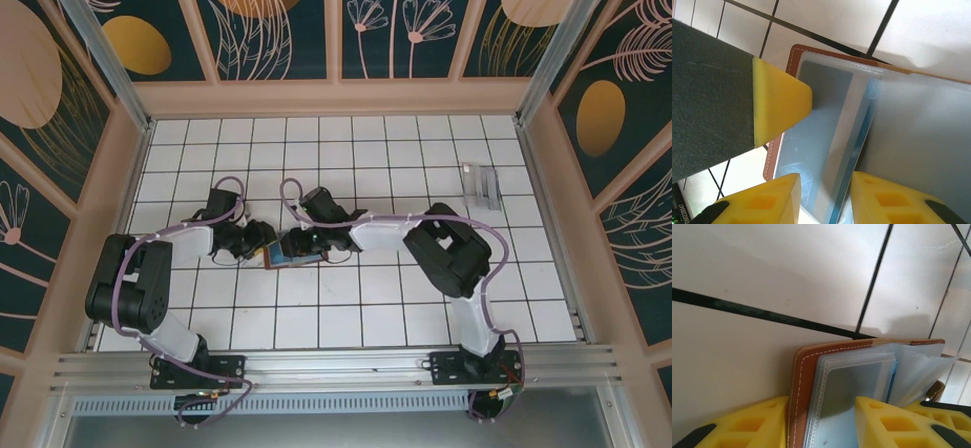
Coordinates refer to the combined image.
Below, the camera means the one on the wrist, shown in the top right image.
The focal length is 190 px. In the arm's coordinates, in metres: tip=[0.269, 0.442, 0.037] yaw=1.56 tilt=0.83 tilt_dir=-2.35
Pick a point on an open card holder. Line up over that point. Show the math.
Open card holder: pixel (826, 98)
Going straight down, the gripper lands at: (835, 178)
Error right in the picture ≈ -0.003 m
Error up in the picture ≈ 0.044 m
Picture right, in the arm's axes = (cos(yaw), sin(yaw)) = (cos(1.56), sin(1.56)) = (0.011, 1.000)
Picture up, in the arm's axes = (-sin(yaw), cos(yaw)) = (-1.000, 0.011)
Move = error right × picture right + error up × picture up = -0.003 × (0.011, 1.000) + 0.044 × (-1.000, 0.011) = (-0.044, -0.003) m
Goal = tip + move = (0.269, 0.442) + (-0.044, -0.003) = (0.225, 0.439) m
Length of the move = √((-0.044)² + (-0.003)²) = 0.044 m
Lined up before the move (within 0.02 m)? 0.044 ≥ 0.02, so no
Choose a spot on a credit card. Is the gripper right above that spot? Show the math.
Credit card: pixel (852, 140)
Going straight down, the gripper lands at: (835, 178)
Error right in the picture ≈ 0.011 m
Error up in the picture ≈ 0.020 m
Picture right, in the arm's axes = (cos(yaw), sin(yaw)) = (cos(1.56), sin(1.56)) = (0.011, 1.000)
Picture up, in the arm's axes = (-sin(yaw), cos(yaw)) = (-1.000, 0.011)
Move = error right × picture right + error up × picture up = 0.011 × (0.011, 1.000) + 0.020 × (-1.000, 0.011) = (-0.020, 0.011) m
Goal = tip + move = (0.269, 0.442) + (-0.020, 0.011) = (0.249, 0.453) m
Length of the move = √((-0.020)² + 0.011²) = 0.023 m
Lined up (within 0.02 m)? 0.023 ≥ 0.02, so no
